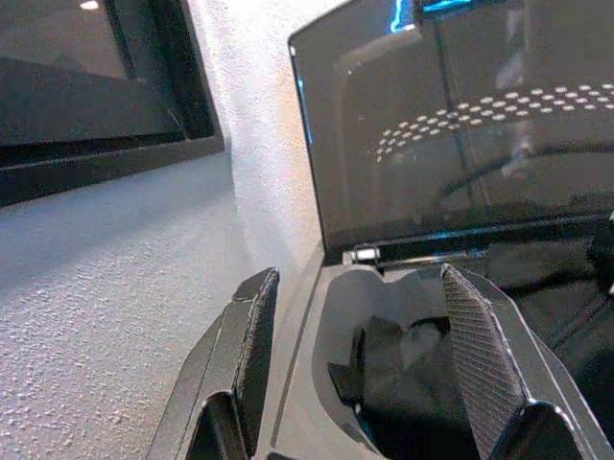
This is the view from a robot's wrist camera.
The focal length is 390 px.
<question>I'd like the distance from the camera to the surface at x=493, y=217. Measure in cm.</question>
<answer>About 46.7 centimetres.</answer>
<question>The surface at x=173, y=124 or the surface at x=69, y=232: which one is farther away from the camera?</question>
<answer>The surface at x=173, y=124.</answer>
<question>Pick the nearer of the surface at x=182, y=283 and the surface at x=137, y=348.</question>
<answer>The surface at x=137, y=348.</answer>
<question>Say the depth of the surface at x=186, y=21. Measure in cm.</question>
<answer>About 59.4 centimetres.</answer>
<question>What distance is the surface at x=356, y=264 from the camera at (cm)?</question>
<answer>About 49.1 centimetres.</answer>
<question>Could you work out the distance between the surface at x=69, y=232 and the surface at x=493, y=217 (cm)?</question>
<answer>About 45.2 centimetres.</answer>
